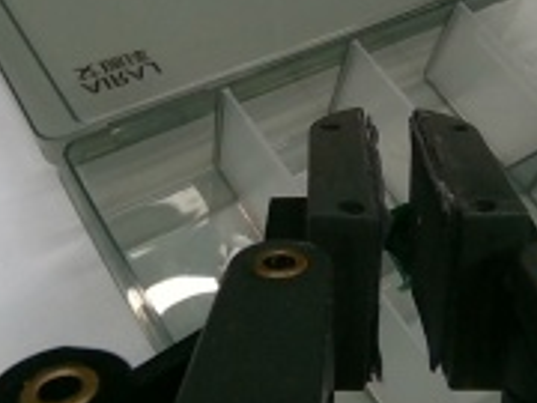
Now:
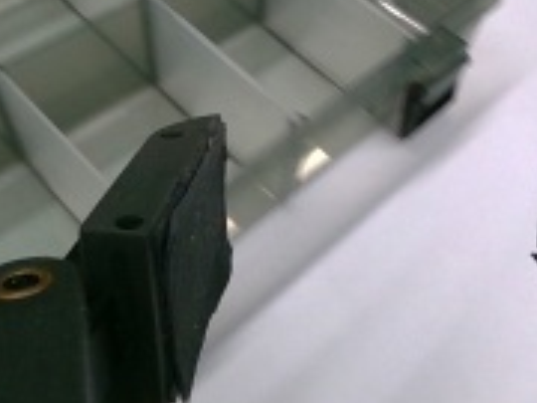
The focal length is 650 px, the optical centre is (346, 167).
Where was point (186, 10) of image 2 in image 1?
hidden
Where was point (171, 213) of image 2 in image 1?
on the gripper
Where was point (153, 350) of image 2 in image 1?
on the gripper
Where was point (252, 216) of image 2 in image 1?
out of view
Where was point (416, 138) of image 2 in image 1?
out of view
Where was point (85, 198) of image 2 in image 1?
[405, 395]
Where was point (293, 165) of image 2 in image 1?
out of view
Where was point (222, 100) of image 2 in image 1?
hidden
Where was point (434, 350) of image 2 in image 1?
out of view
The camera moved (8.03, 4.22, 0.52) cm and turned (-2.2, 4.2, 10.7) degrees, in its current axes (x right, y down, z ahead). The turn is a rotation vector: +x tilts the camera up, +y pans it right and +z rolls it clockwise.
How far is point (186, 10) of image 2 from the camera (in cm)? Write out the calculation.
Match in image 1: hidden, so can't triangulate
Estimated depth ≈ 20.6 cm
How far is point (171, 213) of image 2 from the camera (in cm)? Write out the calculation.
Match in image 1: it moves with the camera, so can't triangulate
Estimated depth ≈ 7.5 cm
